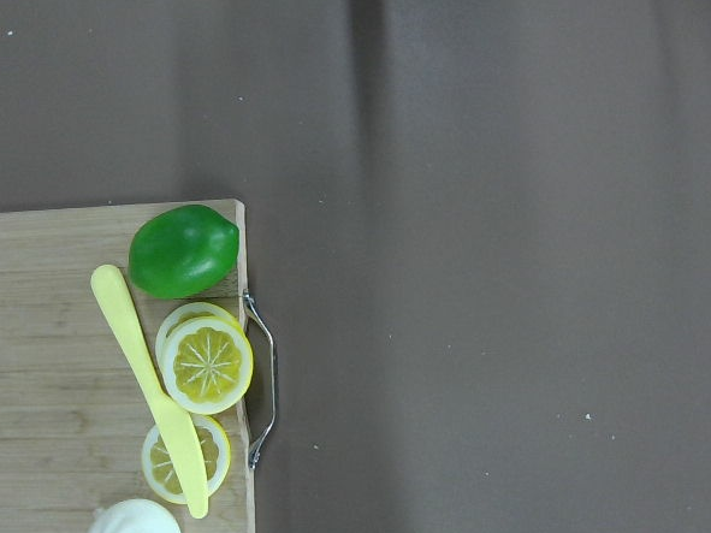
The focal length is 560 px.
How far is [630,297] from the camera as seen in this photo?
0.35 m

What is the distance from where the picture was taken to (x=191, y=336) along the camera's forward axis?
13.80 inches

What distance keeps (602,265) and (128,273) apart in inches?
11.72

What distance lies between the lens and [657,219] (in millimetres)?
354

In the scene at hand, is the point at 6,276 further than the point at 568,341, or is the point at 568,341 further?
the point at 6,276

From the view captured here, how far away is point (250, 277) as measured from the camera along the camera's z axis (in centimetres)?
38.1

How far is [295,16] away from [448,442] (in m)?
0.31

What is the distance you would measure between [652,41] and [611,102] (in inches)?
1.91

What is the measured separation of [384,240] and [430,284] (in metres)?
0.04

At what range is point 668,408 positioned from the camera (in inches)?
13.67

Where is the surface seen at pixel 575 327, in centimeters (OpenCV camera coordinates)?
(14.2, 4.0, 35.6)

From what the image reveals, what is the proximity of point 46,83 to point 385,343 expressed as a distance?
30.6 centimetres

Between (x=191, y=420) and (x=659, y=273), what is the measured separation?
31.3 cm

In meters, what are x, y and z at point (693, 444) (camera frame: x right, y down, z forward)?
(0.213, 0.112, 0.344)

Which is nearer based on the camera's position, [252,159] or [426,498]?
[426,498]

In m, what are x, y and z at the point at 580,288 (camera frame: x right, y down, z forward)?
(0.145, 0.014, 0.357)

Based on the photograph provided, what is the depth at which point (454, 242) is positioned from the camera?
1.204 feet

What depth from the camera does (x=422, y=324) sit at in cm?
36.7

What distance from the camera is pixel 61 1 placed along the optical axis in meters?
0.41

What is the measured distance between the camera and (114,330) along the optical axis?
0.36m

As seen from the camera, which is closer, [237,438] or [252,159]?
[237,438]
